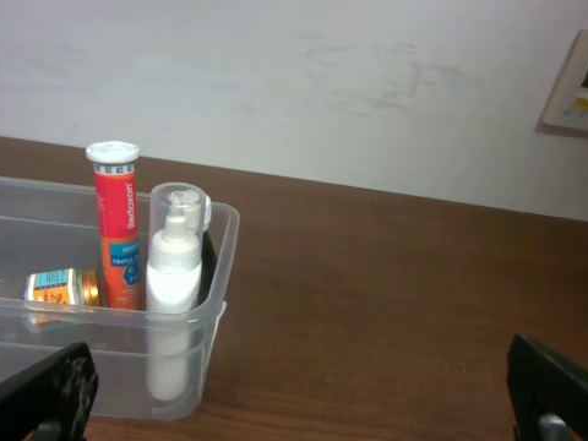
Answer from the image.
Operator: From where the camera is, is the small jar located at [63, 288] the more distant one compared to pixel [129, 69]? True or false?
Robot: False
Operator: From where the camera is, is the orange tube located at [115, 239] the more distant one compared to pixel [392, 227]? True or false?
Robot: False
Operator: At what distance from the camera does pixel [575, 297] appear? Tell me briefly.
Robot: Measured from the camera, pixel [575, 297] is 44.7 cm away.
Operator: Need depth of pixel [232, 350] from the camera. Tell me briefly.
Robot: From where the picture was taken, pixel [232, 350] is about 31.4 cm away.
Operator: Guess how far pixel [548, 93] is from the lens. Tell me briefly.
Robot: The range from the camera to pixel [548, 93] is 54.9 cm.
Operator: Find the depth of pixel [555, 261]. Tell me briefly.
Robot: Pixel [555, 261] has a depth from the camera of 51.3 cm.
